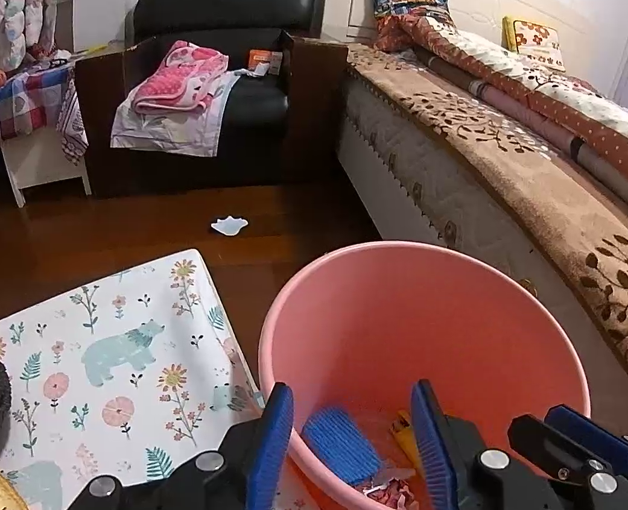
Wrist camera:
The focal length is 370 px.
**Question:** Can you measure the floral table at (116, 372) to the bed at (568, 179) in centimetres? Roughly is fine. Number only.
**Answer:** 68

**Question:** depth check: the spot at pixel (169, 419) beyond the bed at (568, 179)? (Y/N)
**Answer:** N

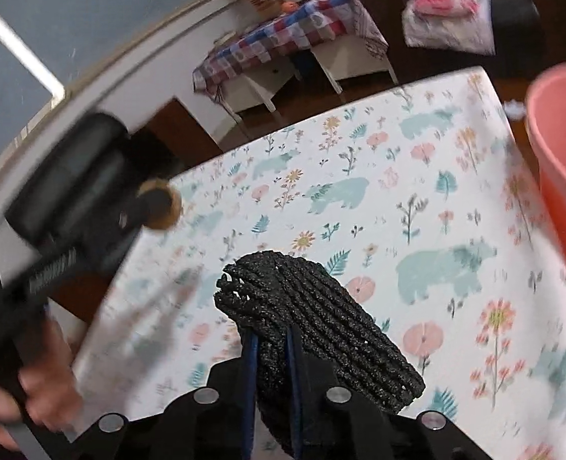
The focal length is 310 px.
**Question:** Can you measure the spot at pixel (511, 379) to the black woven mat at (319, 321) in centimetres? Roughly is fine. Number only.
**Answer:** 10

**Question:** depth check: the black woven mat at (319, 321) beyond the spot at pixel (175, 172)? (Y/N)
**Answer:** N

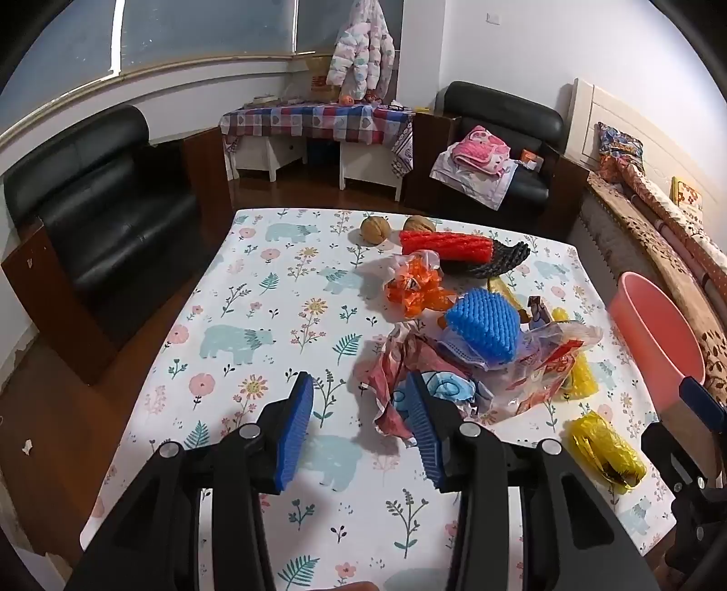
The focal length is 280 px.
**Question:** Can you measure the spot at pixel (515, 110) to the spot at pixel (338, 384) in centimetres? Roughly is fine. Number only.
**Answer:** 190

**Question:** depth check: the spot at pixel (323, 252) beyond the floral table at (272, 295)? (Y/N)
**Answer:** Y

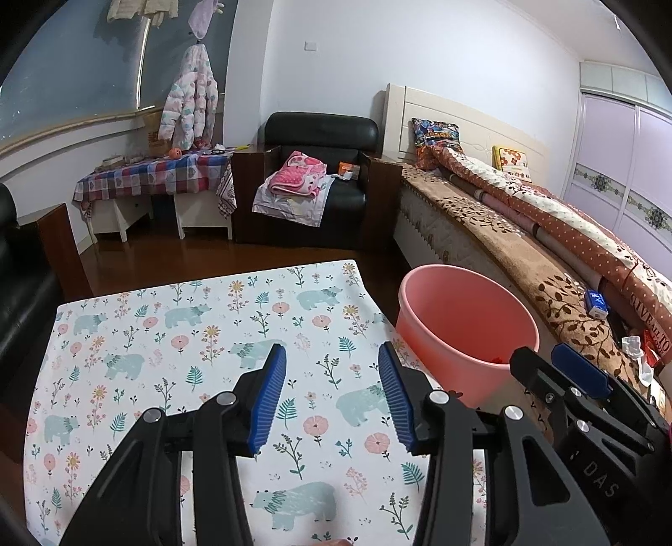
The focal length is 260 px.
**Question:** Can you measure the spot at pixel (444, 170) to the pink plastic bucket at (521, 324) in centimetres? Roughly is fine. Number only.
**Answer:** 135

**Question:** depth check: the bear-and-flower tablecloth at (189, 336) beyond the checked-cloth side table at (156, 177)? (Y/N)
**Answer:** N

